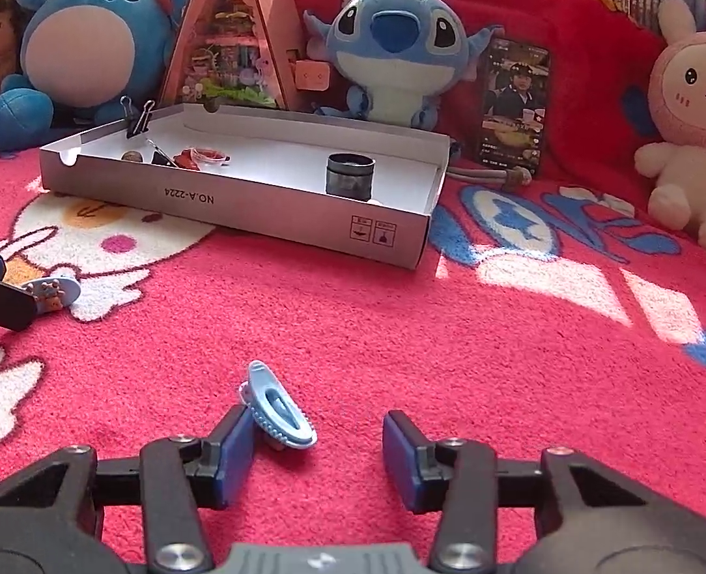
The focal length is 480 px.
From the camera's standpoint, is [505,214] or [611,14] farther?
[611,14]

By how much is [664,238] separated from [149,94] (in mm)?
588

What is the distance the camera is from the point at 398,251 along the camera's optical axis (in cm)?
28.3

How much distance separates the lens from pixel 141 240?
278 millimetres

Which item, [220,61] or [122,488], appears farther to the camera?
[220,61]

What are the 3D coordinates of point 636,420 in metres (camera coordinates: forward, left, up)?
(0.189, -0.130, -0.059)

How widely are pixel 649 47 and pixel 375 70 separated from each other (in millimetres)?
352

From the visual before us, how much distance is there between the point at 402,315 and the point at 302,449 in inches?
3.96

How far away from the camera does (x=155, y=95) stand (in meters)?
0.533

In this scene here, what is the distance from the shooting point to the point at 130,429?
159mm

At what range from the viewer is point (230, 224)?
0.989ft

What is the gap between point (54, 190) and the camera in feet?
1.075

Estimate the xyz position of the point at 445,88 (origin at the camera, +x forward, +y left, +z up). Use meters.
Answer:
(0.481, -0.100, 0.210)

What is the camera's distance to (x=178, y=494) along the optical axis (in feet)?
0.230

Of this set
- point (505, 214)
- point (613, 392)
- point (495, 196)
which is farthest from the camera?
point (495, 196)

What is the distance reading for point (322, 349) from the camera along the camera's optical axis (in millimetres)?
216

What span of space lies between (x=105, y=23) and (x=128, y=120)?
160mm

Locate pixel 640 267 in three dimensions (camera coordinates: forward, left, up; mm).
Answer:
(333, -225, 16)

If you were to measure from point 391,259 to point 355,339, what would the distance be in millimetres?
78

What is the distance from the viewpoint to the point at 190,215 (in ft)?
1.003

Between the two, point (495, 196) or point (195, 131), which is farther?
point (195, 131)

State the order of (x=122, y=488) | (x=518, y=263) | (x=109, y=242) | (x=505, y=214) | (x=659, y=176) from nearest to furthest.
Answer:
(x=122, y=488)
(x=109, y=242)
(x=518, y=263)
(x=505, y=214)
(x=659, y=176)

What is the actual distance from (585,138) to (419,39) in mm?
233
